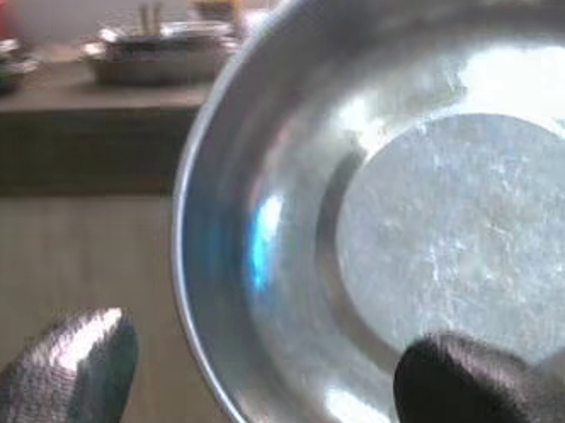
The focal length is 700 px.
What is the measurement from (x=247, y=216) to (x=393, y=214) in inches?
1.59

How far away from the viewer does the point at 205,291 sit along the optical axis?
18.1cm

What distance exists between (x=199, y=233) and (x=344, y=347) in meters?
0.05

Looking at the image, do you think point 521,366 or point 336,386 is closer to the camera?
point 521,366

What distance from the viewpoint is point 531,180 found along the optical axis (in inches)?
7.56

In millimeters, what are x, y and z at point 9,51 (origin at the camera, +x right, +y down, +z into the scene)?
(-299, -175, 754)

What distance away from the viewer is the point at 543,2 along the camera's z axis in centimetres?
18.8

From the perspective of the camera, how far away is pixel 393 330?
190mm

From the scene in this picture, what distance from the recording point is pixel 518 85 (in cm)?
19.6

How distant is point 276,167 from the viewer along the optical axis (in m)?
0.20

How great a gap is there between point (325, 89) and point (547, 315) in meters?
0.08

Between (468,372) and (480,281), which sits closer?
(468,372)

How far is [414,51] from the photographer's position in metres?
0.20

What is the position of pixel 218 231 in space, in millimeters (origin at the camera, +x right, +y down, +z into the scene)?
(-17, 6, 188)

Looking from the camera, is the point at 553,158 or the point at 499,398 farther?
the point at 553,158

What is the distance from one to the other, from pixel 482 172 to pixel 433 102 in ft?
0.08

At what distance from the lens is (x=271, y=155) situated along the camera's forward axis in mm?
197

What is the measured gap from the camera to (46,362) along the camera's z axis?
76 mm

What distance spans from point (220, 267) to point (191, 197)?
2.1cm

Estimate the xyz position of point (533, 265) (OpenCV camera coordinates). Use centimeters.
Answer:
(6.5, 1.5, 18.7)

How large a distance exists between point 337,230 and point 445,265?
0.03m
